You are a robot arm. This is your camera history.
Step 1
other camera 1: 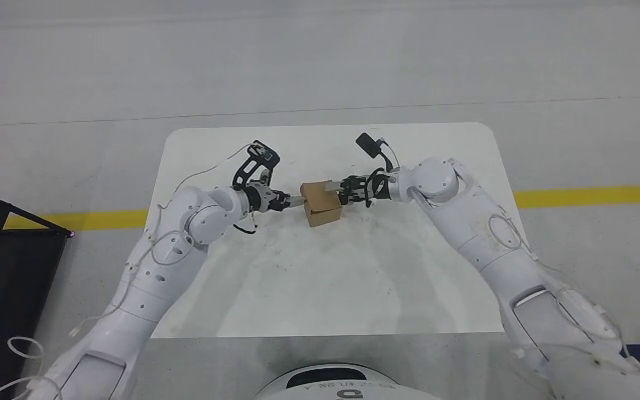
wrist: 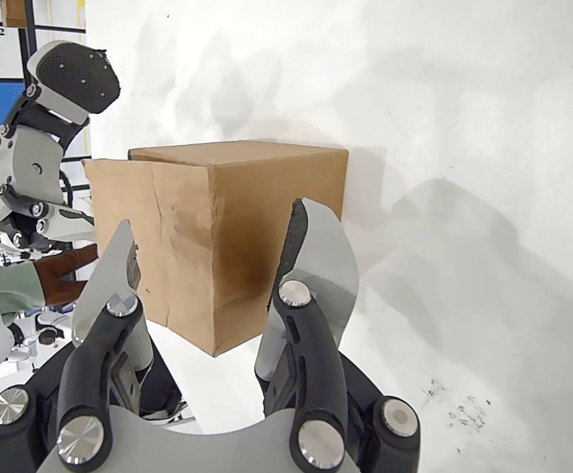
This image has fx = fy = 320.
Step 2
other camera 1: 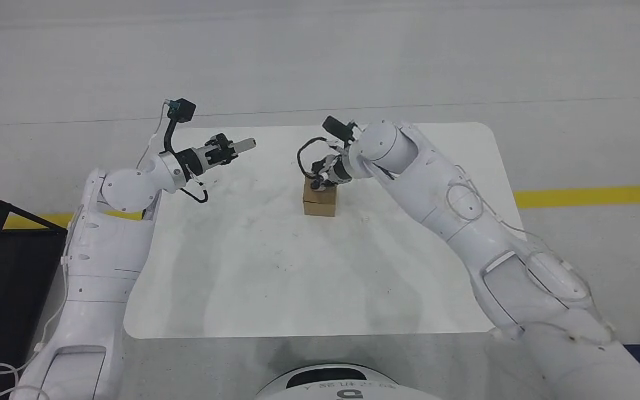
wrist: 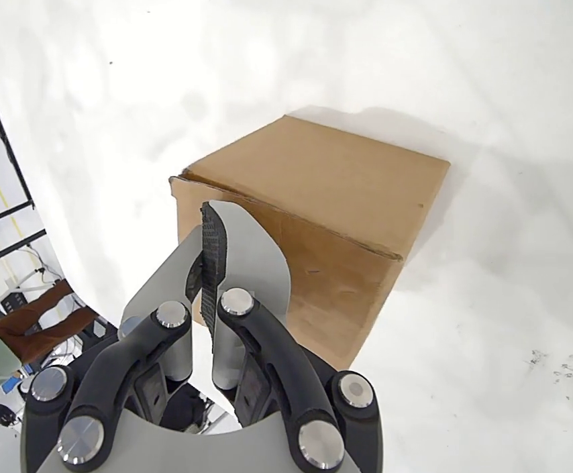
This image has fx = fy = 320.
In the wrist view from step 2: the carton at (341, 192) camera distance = 12 centimeters.
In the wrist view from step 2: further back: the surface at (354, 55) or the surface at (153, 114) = The surface at (153, 114).
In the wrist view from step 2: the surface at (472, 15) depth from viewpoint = 12 centimeters.
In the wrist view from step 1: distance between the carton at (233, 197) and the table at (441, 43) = 9 centimeters.
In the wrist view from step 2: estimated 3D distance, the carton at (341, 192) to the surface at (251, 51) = 10 centimeters.
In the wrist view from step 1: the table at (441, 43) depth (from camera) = 12 centimeters.
